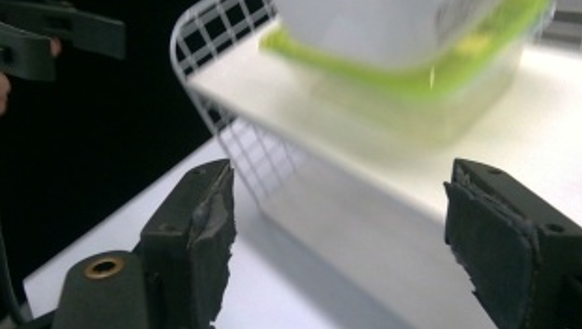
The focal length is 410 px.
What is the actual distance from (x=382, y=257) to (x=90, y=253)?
0.411m

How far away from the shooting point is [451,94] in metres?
0.194

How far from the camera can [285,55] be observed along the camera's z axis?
263 millimetres

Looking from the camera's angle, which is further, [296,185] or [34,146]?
[34,146]

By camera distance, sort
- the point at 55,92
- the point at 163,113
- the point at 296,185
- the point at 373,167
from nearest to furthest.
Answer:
the point at 373,167
the point at 296,185
the point at 55,92
the point at 163,113

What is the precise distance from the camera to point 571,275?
67 mm

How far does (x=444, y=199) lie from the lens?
20.1cm

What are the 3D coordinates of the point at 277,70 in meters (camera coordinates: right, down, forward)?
(-0.011, -0.081, 0.351)

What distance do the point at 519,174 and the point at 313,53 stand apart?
135 millimetres

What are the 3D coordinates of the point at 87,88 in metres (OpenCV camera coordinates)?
(-0.568, -0.212, 1.154)

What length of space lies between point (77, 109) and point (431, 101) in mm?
1179

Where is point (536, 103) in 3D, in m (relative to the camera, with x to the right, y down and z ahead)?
(0.141, -0.035, 0.228)

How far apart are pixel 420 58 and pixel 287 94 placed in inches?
5.32

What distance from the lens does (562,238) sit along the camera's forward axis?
0.065 meters

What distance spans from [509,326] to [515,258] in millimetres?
13

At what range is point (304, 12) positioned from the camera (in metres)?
0.229

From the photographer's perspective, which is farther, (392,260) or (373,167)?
(392,260)

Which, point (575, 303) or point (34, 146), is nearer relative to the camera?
point (575, 303)

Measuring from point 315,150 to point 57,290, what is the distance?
466mm

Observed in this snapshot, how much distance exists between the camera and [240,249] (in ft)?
1.610

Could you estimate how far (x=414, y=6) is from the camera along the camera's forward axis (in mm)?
182

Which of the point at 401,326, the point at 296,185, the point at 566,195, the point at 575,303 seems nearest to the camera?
the point at 575,303

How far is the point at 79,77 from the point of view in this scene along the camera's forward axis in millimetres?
1133
